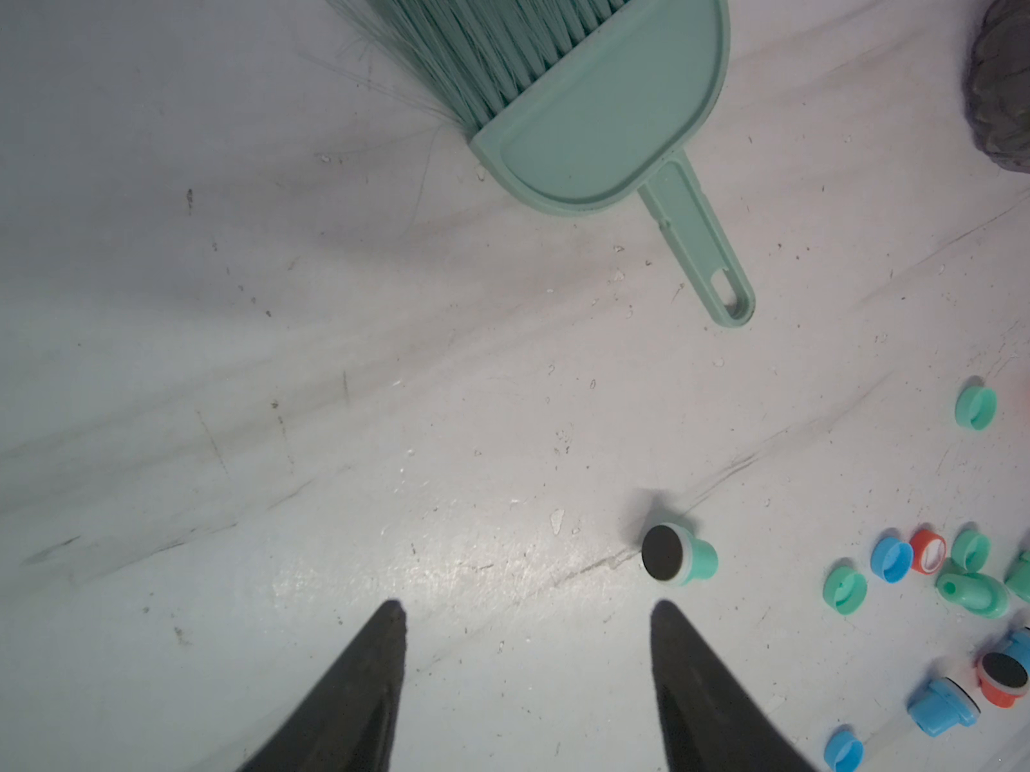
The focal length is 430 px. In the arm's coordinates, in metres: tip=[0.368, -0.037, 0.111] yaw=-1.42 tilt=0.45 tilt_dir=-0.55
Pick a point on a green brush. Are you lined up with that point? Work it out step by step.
Green brush: at (575, 87)
Going straight down, the gripper lands at: (469, 478)
Offset right in the image ≈ 0.041 m
Offset up in the image ≈ 0.143 m
Image right, in the arm's axes = (cos(yaw), sin(yaw)) = (cos(-1.42), sin(-1.42)) = (0.150, -0.989)
Image up, in the arm's axes = (-sin(yaw), cos(yaw)) = (0.989, 0.150)
Move = offset right × image right + offset up × image up = 0.041 × (0.150, -0.989) + 0.143 × (0.989, 0.150) = (0.148, -0.019) m
New position = tip + move = (0.368, -0.037) + (0.148, -0.019) = (0.516, -0.056) m
Distance to move = √(0.148² + (-0.019)²) = 0.149 m
Lined up (within 0.02 m)? 0.149 ≥ 0.02, so no
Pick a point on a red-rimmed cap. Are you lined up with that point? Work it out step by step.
Red-rimmed cap: at (927, 545)
Going straight down, the gripper lands at: (469, 478)
Offset right in the image ≈ 0.295 m
Offset up in the image ≈ -0.073 m
Image right, in the arm's axes = (cos(yaw), sin(yaw)) = (cos(-1.42), sin(-1.42)) = (0.150, -0.989)
Image up, in the arm's axes = (-sin(yaw), cos(yaw)) = (0.989, 0.150)
Move = offset right × image right + offset up × image up = 0.295 × (0.150, -0.989) + (-0.073) × (0.989, 0.150) = (-0.028, -0.303) m
New position = tip + move = (0.368, -0.037) + (-0.028, -0.303) = (0.340, -0.340) m
Distance to move = √((-0.028)² + (-0.303)²) = 0.304 m
Lined up (within 0.02 m)? 0.304 ≥ 0.02, so no
